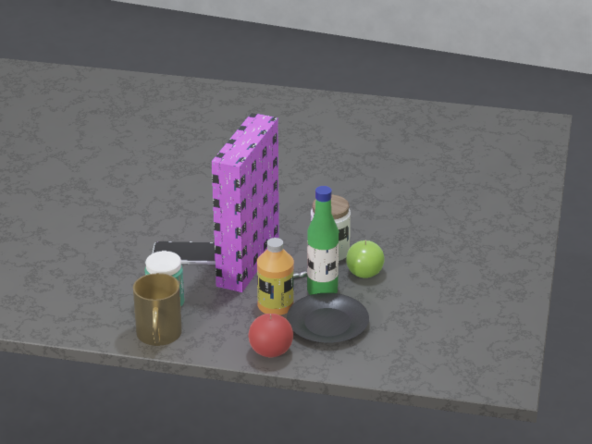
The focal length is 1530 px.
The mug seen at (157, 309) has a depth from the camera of 2.79m.
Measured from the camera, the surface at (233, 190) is 2.85m away.
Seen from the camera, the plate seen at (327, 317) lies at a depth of 2.91m.
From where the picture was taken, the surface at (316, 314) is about 2.92m away.
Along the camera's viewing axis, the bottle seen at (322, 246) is 2.89m out.
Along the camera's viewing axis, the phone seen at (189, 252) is 3.08m out.
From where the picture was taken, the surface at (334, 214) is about 3.00m away.
